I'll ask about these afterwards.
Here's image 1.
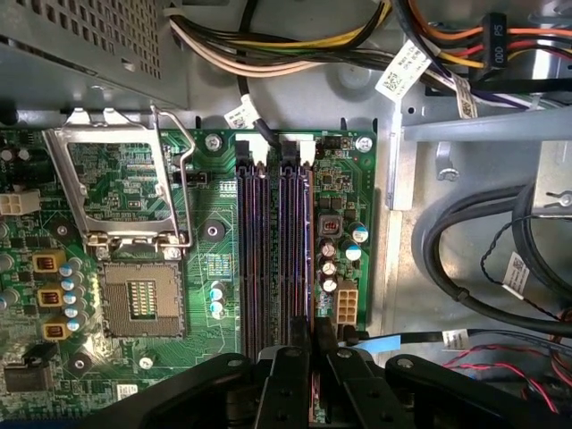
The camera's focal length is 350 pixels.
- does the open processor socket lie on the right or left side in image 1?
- Left.
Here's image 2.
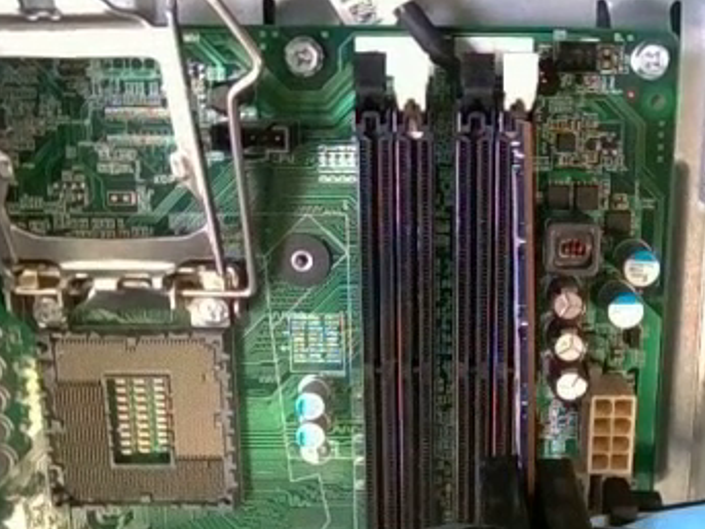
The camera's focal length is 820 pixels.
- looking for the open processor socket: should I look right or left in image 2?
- Left.
